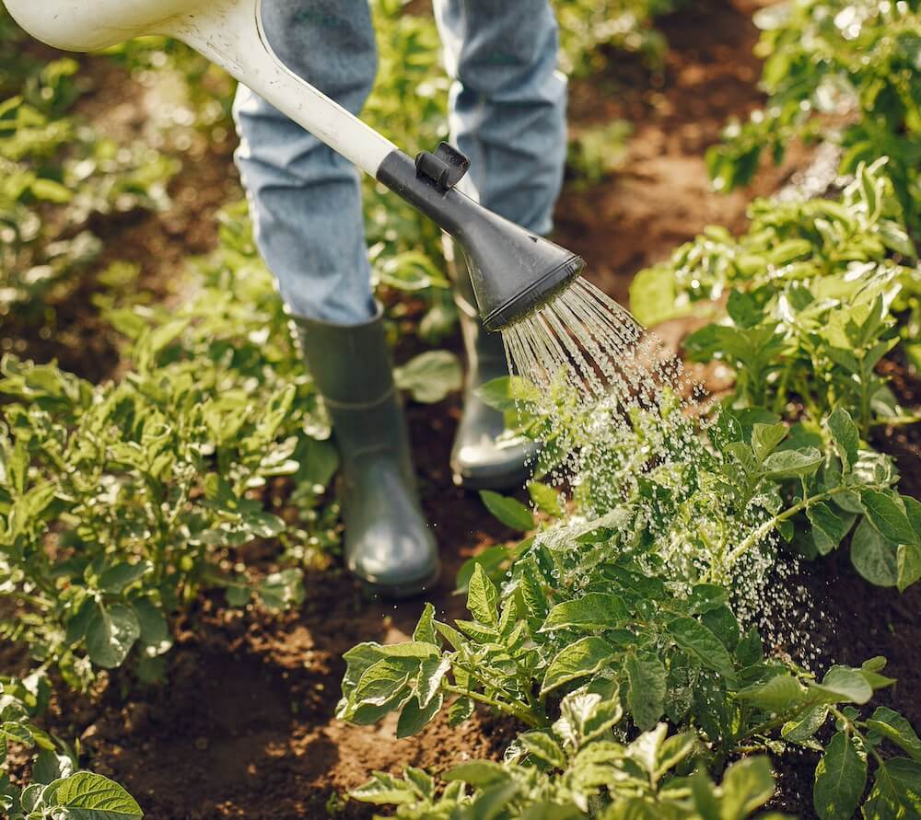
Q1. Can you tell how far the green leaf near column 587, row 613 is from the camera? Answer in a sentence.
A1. The photo places the green leaf near column 587, row 613 at a depth of 4.8 feet.

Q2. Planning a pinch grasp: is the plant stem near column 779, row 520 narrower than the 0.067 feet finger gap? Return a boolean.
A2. true

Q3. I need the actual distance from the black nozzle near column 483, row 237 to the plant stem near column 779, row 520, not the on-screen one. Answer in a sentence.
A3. The distance of the black nozzle near column 483, row 237 from the plant stem near column 779, row 520 is about 1.3 feet.

